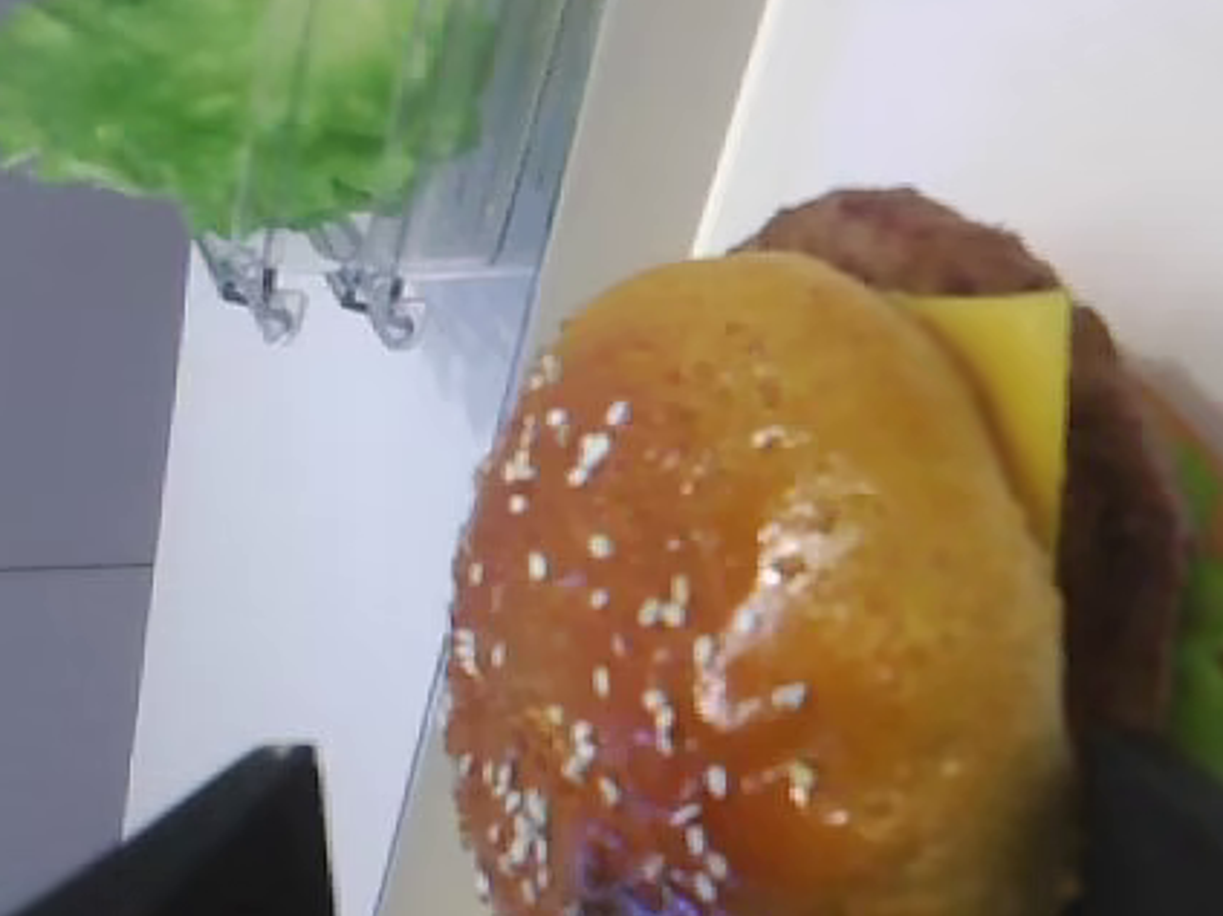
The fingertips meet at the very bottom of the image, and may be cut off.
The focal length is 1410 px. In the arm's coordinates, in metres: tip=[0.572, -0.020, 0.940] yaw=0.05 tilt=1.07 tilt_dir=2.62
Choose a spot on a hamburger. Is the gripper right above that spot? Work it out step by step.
Hamburger: at (767, 692)
Where the gripper would land: (694, 893)
Offset right in the image ≈ 0.012 m
Offset up in the image ≈ 0.017 m
Image right, in the arm's axes = (cos(yaw), sin(yaw)) = (cos(0.05), sin(0.05)) = (0.999, 0.050)
Image up, in the arm's axes = (-sin(yaw), cos(yaw)) = (-0.050, 0.999)
Move = offset right · image right + offset up · image up = 0.012 · (0.999, 0.050) + 0.017 · (-0.050, 0.999) = (0.011, 0.018) m
New position = tip + move = (0.572, -0.020) + (0.011, 0.018) = (0.583, -0.002) m
Length of the move = √(0.011² + 0.018²) = 0.021 m
Lined up (within 0.02 m)? 0.021 ≥ 0.02, so no
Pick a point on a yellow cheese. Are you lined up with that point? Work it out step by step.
Yellow cheese: at (1019, 385)
Where the gripper would land: (694, 893)
Offset right in the image ≈ 0.016 m
Offset up in the image ≈ 0.044 m
Image right, in the arm's axes = (cos(yaw), sin(yaw)) = (cos(0.05), sin(0.05)) = (0.999, 0.050)
Image up, in the arm's axes = (-sin(yaw), cos(yaw)) = (-0.050, 0.999)
Move = offset right · image right + offset up · image up = 0.016 · (0.999, 0.050) + 0.044 · (-0.050, 0.999) = (0.014, 0.045) m
New position = tip + move = (0.572, -0.020) + (0.014, 0.045) = (0.586, 0.025) m
Length of the move = √(0.014² + 0.045²) = 0.047 m
Lined up (within 0.02 m)? 0.047 ≥ 0.02, so no
